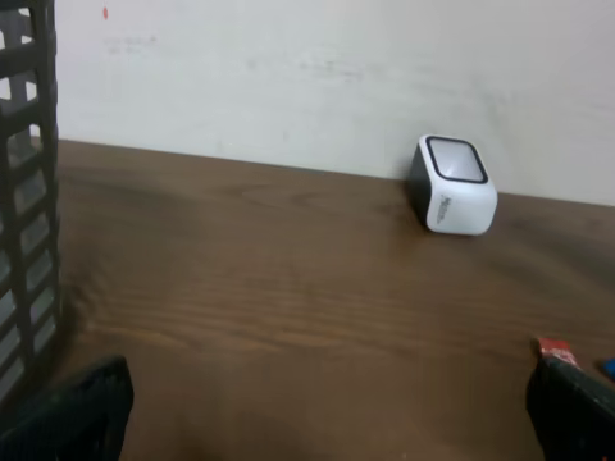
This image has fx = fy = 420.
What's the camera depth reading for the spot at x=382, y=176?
63.5 cm.
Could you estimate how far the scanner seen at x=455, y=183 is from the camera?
49.2 cm.
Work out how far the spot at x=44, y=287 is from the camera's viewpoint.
23.5 cm.
